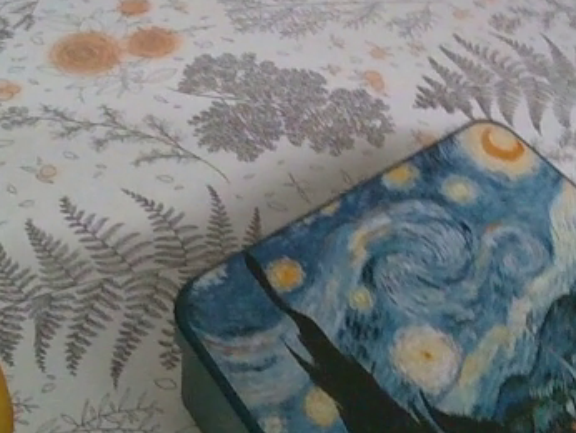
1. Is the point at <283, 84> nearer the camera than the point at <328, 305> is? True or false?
false
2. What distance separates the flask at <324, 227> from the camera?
flask not visible
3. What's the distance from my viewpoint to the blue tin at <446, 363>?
22.0 cm
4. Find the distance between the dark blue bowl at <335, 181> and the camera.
dark blue bowl not found
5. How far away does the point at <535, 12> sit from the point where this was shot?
48.5 cm
